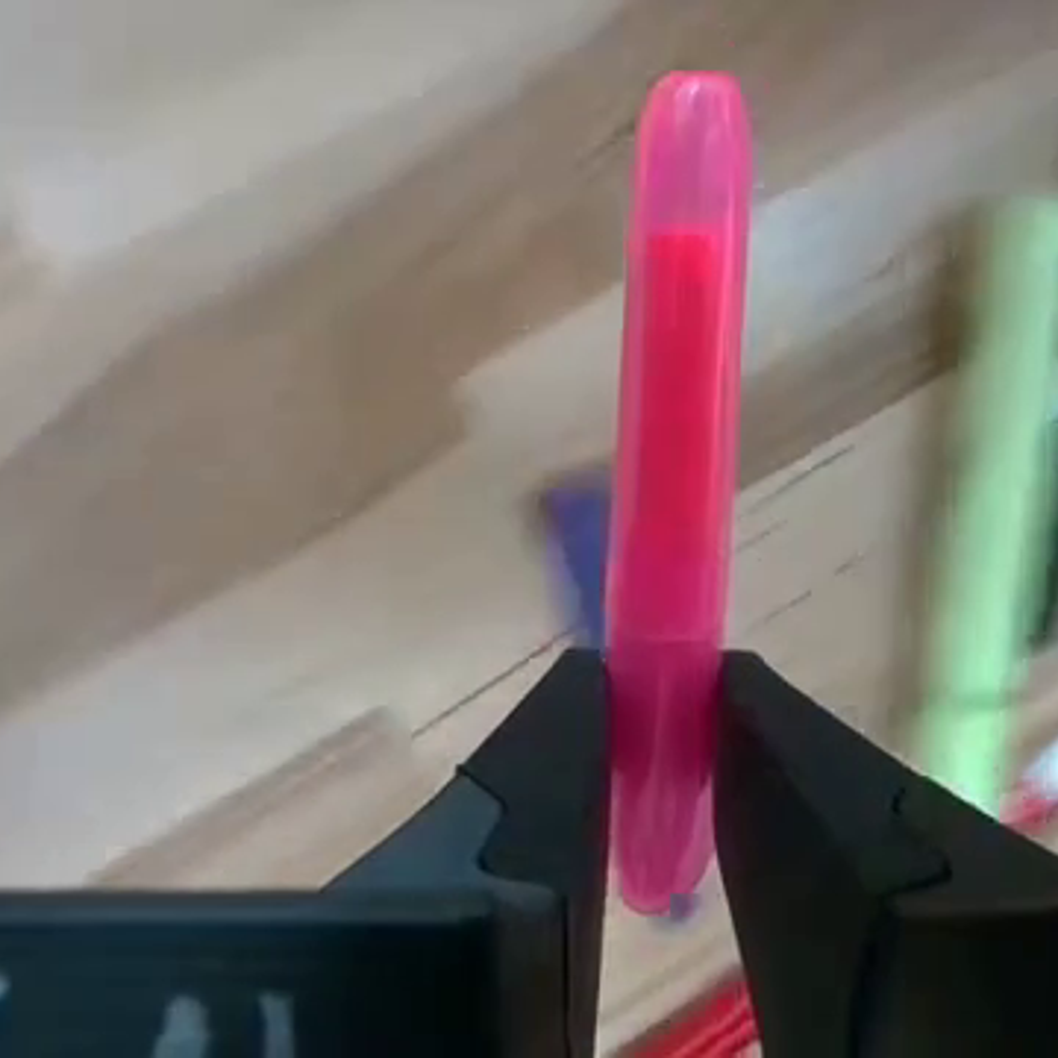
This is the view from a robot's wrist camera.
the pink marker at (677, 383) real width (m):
0.01
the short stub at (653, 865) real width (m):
0.01
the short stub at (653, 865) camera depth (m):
0.10
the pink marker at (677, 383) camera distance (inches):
3
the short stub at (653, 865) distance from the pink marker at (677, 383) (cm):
5
